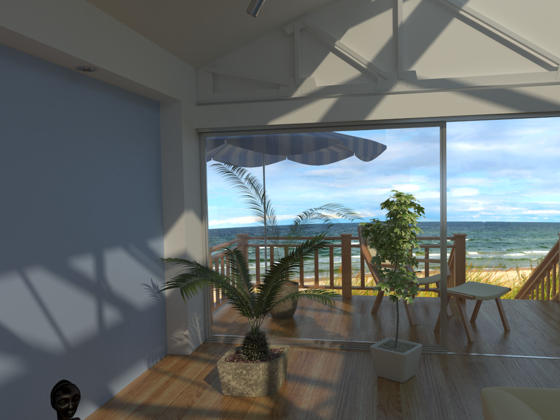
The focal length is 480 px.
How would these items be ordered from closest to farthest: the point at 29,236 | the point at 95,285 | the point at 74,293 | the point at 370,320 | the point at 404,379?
1. the point at 29,236
2. the point at 74,293
3. the point at 95,285
4. the point at 404,379
5. the point at 370,320

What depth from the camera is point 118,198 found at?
3508 millimetres

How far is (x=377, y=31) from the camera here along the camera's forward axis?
4.15 meters

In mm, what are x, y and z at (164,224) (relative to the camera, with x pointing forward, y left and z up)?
(4220, 1006, -126)

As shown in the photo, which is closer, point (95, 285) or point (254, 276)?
point (95, 285)

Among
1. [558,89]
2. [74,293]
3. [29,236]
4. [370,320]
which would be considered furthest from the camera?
[370,320]

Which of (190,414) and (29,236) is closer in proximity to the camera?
(29,236)

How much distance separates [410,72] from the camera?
4.06m

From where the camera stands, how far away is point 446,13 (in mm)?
4032

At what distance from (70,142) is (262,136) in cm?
186

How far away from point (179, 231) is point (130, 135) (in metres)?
0.95

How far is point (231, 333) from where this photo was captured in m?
4.60

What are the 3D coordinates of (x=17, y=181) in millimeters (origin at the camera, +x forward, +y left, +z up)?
(2540, 1376, 150)

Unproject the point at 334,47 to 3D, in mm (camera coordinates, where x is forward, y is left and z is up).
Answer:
(4236, -480, 1416)

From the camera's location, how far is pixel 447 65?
405cm

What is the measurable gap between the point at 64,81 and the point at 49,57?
23 centimetres

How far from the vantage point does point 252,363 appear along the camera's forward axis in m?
3.33

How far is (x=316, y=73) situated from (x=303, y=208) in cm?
120

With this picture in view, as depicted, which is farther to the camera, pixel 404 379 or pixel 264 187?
pixel 264 187

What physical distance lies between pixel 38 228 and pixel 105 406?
136cm

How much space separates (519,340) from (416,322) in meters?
1.04

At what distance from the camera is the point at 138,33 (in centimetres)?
342

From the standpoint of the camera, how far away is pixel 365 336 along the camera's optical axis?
4.33 metres
